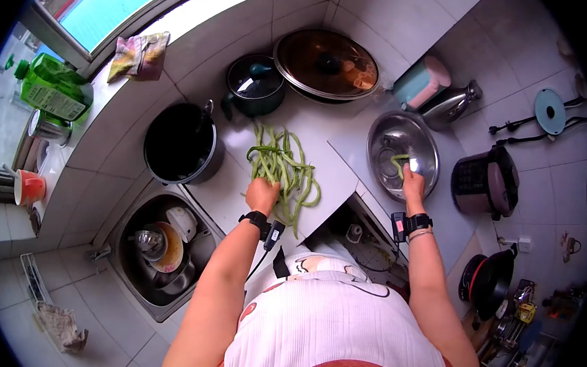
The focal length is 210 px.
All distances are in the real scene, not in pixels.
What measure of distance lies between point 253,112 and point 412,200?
0.518m

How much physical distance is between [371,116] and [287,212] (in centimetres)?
50.8

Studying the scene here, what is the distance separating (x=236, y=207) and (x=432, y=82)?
0.738 metres

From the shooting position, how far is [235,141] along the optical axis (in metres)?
1.470

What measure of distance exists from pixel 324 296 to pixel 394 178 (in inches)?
21.40

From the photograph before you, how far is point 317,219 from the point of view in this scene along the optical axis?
0.651 metres

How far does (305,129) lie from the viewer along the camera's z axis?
651 mm

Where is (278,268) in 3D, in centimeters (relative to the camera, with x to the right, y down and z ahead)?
(-3.4, 19.3, 44.3)

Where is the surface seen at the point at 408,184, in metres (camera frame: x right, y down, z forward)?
(0.280, 0.000, 0.450)

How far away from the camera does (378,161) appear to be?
669mm

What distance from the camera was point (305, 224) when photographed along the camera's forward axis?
2.100ft

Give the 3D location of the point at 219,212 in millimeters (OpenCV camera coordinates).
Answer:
(-231, 89, 614)

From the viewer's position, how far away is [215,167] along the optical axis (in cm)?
61.5

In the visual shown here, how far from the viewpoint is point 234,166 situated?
63.1 centimetres

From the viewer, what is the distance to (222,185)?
0.627 m

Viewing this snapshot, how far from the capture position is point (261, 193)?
0.507 meters

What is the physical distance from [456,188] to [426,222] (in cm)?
43.5

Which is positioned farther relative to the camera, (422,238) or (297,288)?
(422,238)

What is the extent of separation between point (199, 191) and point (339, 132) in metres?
0.515
